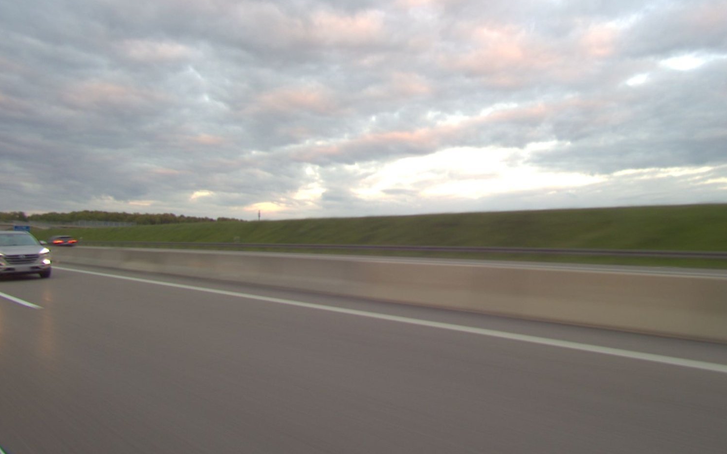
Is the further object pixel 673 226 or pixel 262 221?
pixel 262 221

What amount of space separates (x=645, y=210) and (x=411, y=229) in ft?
58.3

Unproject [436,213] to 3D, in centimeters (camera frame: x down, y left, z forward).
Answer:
(-108, -626, 4138)

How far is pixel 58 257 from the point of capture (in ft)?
90.7

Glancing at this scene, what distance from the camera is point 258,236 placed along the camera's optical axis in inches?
2218

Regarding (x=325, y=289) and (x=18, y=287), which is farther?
(x=18, y=287)

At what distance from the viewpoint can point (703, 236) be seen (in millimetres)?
24829

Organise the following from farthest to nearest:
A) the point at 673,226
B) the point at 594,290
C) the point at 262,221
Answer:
the point at 262,221 → the point at 673,226 → the point at 594,290

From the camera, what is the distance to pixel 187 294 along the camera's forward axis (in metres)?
12.2

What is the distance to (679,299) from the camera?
6.36 m

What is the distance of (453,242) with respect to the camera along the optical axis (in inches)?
1392

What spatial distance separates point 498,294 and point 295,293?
5.24 m

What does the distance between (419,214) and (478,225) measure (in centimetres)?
729

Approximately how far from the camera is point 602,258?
1055 inches

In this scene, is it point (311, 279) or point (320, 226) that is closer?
point (311, 279)

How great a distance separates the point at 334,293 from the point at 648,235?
75.1 feet

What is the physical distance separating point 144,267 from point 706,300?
18.3 m

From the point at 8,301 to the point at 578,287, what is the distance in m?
12.2

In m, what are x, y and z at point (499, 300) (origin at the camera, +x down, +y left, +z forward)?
(1.23, -2.34, 8.23)

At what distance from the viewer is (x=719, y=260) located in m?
22.8

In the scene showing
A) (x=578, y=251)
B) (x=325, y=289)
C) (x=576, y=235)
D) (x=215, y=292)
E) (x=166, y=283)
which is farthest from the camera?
(x=576, y=235)

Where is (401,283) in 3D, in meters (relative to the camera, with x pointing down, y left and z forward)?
(1.13, -0.78, 9.98)

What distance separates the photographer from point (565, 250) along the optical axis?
25.3 m
